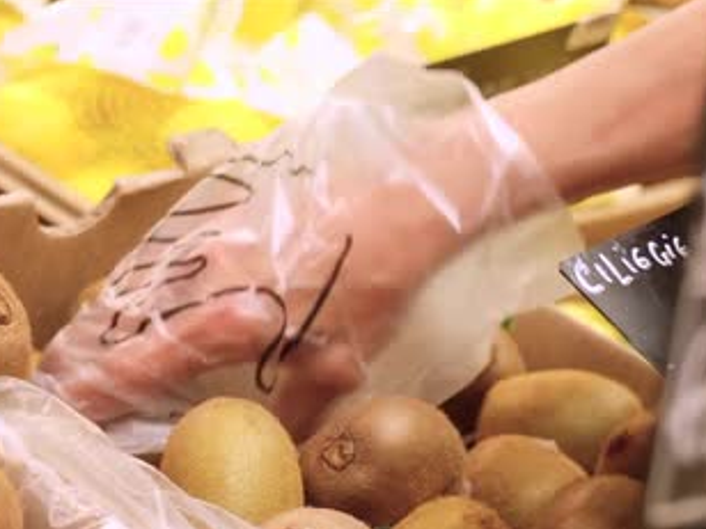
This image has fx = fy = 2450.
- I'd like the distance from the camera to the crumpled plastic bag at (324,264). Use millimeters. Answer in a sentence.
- I'd say 889 mm.
